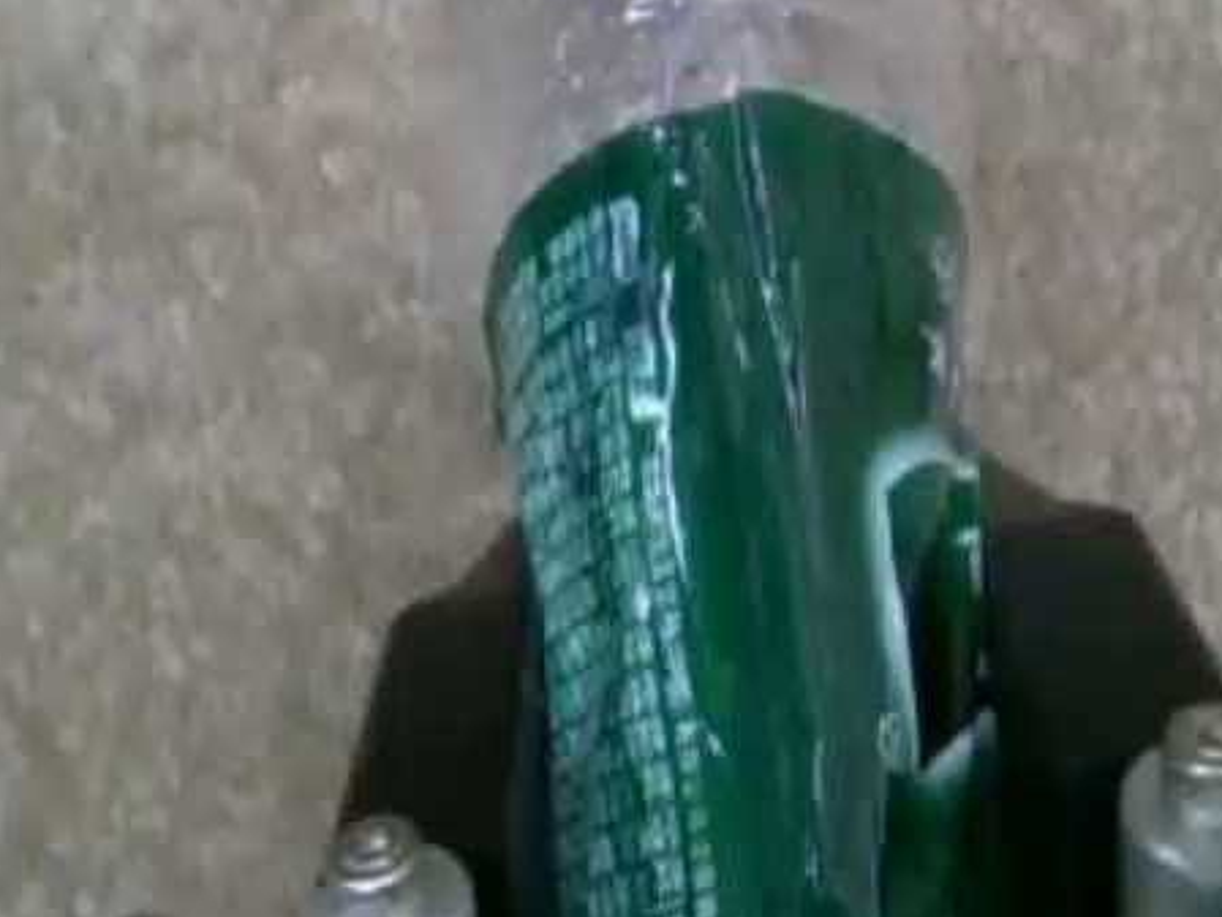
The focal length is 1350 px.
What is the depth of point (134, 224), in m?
0.163
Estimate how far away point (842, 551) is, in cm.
9.4
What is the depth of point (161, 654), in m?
0.144
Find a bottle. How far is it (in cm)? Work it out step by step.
Pixel: (706, 210)
Opposite edges: (534, 585), (979, 549)
Apparent size = √((979 − 534)² + (585 − 549)²) = 446 px
True size ≈ 3.3 cm
Depth = focal length × true size ÷ apparent size = 1350 × 3.3 ÷ 446 = 10.0 cm
